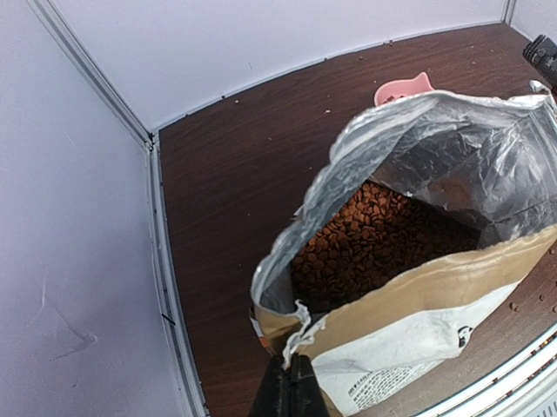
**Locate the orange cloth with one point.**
This image doesn't seem to have an orange cloth in it.

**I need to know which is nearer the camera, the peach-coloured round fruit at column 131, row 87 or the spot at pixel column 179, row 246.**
This photo doesn't show any peach-coloured round fruit.

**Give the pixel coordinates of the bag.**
column 418, row 339

